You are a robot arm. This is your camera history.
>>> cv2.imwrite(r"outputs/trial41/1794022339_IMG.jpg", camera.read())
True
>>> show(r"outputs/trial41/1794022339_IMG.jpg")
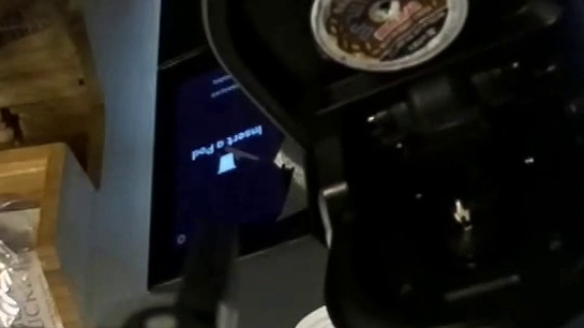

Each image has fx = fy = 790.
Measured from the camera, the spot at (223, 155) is fourteen inches away.
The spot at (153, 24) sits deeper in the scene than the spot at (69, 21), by five inches.
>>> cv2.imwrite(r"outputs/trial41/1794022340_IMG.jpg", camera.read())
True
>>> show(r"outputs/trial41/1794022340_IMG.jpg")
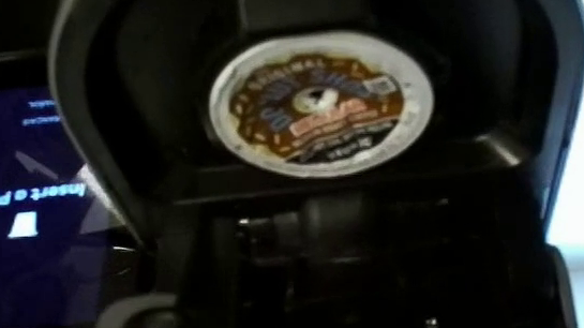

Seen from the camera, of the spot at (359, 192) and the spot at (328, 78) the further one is the spot at (359, 192).
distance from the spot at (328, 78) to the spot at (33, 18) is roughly seven inches
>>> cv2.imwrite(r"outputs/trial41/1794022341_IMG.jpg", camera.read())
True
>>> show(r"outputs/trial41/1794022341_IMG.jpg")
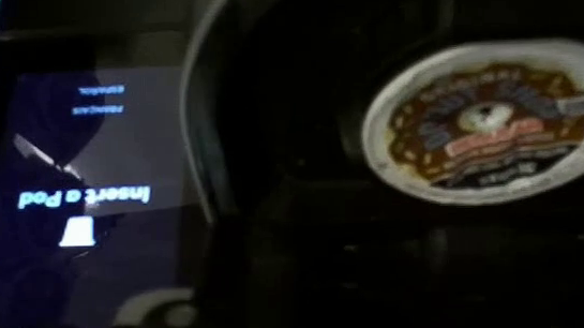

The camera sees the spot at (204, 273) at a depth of five inches.
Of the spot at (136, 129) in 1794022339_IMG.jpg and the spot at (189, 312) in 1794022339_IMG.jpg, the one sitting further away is the spot at (136, 129) in 1794022339_IMG.jpg.
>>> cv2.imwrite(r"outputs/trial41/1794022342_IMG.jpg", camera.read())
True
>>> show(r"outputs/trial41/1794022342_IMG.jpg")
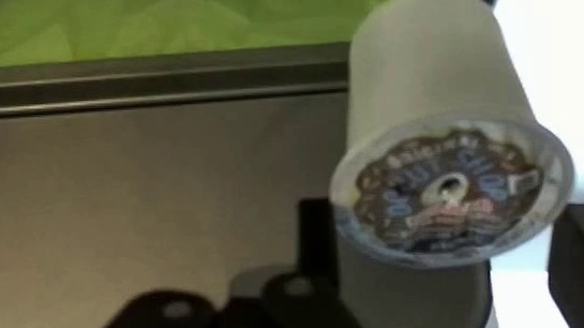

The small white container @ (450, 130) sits six inches from the camera.
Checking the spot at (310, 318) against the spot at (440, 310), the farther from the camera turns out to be the spot at (440, 310).
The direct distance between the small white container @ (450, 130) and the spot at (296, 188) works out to six inches.
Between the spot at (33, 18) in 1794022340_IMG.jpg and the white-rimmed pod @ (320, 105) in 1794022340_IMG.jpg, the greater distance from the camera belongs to the spot at (33, 18) in 1794022340_IMG.jpg.
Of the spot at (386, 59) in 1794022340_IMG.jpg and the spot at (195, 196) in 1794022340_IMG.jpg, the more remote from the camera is the spot at (195, 196) in 1794022340_IMG.jpg.
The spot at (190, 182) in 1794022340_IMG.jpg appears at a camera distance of eight inches.
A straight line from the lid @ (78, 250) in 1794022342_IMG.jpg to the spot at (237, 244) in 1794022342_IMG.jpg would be two inches long.
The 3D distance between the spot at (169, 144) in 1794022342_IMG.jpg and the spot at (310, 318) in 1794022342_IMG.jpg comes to seven inches.
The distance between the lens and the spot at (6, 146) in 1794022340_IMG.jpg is eleven inches.
